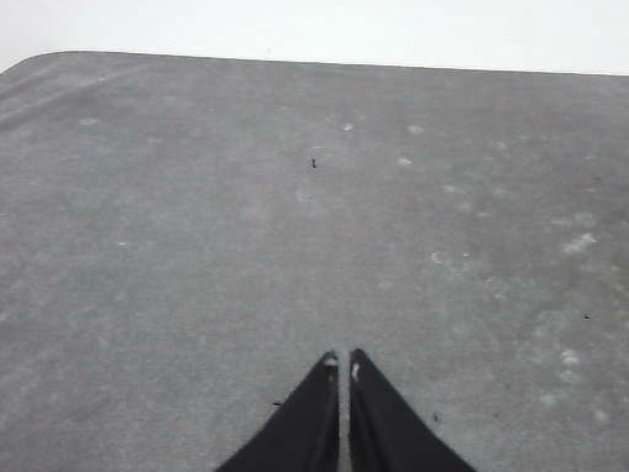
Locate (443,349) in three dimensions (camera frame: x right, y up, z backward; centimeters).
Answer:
(6.8, -6.0, -29.2)

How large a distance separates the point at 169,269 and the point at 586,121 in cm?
44.6

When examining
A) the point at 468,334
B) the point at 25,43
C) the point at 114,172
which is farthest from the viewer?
the point at 25,43

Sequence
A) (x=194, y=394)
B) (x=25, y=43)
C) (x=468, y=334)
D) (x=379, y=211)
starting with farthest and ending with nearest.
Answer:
(x=25, y=43), (x=379, y=211), (x=468, y=334), (x=194, y=394)

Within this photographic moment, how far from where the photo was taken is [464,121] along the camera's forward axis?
56.0 cm

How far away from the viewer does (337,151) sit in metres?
0.495

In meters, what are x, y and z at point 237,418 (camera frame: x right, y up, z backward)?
(-0.034, -0.082, -0.256)

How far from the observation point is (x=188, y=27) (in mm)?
699

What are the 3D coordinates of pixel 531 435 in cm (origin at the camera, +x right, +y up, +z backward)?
(9.7, -8.9, -24.8)

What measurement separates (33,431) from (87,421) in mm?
21

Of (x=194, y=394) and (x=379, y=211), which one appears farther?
(x=379, y=211)

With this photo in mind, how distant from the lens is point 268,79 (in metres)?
0.655

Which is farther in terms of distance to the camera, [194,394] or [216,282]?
[216,282]

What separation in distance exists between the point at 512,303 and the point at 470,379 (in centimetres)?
7.0

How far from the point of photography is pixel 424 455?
0.080m

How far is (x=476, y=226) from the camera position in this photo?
395mm

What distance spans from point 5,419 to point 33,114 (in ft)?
1.234

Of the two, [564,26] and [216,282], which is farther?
[564,26]

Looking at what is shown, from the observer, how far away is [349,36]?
0.692 m

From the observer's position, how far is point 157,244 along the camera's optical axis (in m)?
0.372

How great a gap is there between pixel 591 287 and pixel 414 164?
0.612 ft

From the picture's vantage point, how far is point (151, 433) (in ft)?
0.820

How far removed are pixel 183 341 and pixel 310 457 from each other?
226mm
